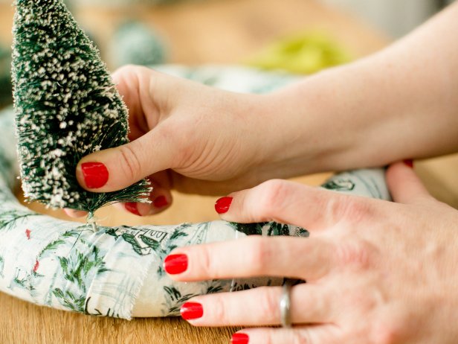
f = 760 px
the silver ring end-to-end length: 2.0 centimeters
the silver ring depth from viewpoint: 32.0 centimeters
